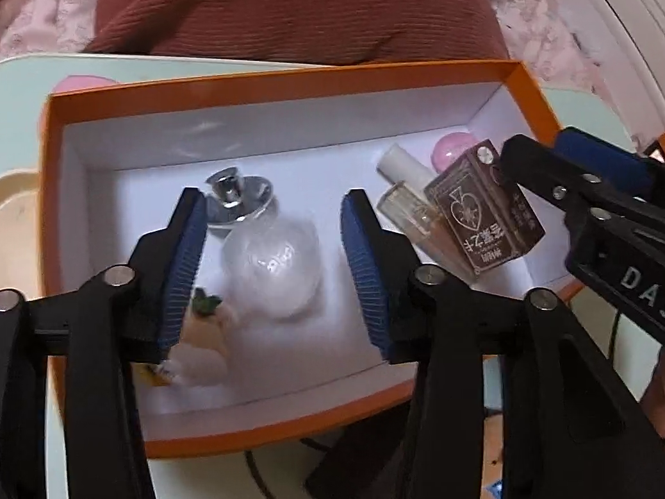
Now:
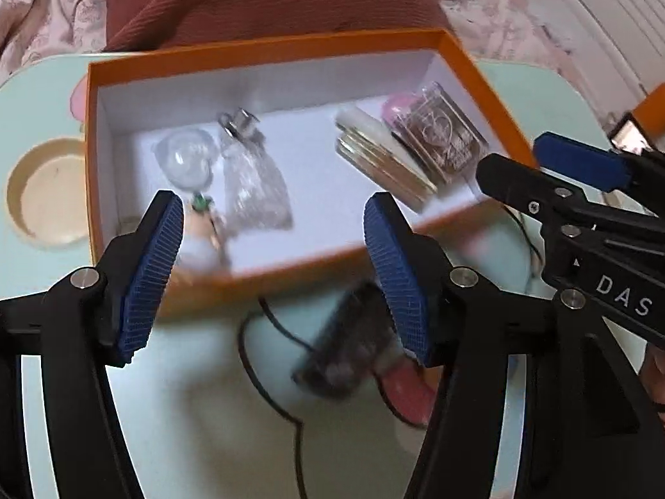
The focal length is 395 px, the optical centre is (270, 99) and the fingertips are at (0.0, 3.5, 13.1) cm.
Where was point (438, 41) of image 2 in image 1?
[509, 72]
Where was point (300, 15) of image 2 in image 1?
[336, 17]
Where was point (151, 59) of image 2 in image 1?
[130, 91]
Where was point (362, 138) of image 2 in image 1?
[409, 194]
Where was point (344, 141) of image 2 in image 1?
[387, 197]
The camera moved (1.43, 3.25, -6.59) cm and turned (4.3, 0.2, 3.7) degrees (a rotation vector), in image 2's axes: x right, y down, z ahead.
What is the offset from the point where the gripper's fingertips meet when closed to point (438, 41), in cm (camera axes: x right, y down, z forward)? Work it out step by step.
In image 1: (509, 72)
Lens distortion: too large to triangulate
Depth by eye ≈ 26.8 cm
Right of the camera ≈ 12.3 cm
Down from the camera ≈ -4.3 cm
Offset = (right, down, depth) − fingertips = (12.3, -4.3, 26.8) − (0.0, 3.5, 13.1) = (12.3, -7.8, 13.7) cm
Between the fingers? no
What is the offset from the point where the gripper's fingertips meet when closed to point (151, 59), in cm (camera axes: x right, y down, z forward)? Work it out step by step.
In image 1: (130, 91)
Lens distortion: small
Corrected for the turn = (130, 91) rotated by (-4.3, -0.2, -3.7) degrees = (129, 130)
Parallax in y = 130 − 59 = 71 px
Pixels from centre = 130 − 99 = 31 px
Depth = (focal length × move down − pixels from centre × move ahead) ÷ parallax = (395 × 3.25 − 31 × (-6.59)) ÷ 71 = (1283.75 − (-204.29)) ÷ 71 = 1488.04 ÷ 71 = 21.0 cm
Right of the camera ≈ -6.6 cm
Down from the camera ≈ -2.2 cm
Offset = (right, down, depth) − fingertips = (-6.6, -2.2, 21.0) − (0.0, 3.5, 13.1) = (-6.6, -5.7, 7.9) cm
Between the fingers? no
